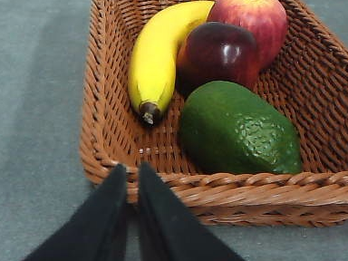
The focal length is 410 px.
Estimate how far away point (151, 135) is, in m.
0.30
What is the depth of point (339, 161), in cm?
27.2
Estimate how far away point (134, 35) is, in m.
0.42
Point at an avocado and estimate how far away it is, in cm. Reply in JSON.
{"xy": [239, 128], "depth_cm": 23.8}
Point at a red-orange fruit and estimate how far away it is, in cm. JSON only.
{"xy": [252, 16], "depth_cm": 33.3}
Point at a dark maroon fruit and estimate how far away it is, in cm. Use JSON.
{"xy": [219, 51], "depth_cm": 29.9}
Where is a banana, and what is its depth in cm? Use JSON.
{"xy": [160, 52], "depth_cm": 31.8}
